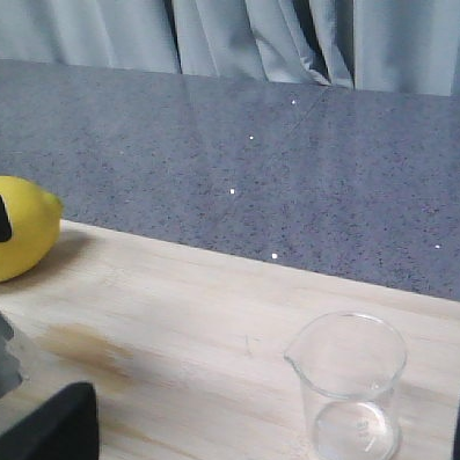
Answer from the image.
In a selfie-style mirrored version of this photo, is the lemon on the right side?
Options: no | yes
yes
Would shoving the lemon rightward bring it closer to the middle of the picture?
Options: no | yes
yes
